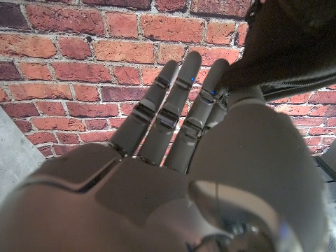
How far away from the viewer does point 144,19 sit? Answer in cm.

Roughly 47.4 centimeters from the viewpoint.

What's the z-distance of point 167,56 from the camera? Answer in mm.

529 millimeters from the camera.

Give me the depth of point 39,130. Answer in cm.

70.5 centimeters from the camera.

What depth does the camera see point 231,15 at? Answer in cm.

It's 46.6 centimeters away.

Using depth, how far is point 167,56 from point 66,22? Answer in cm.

Roughly 29.6 centimeters.

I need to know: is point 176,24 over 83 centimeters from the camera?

nope

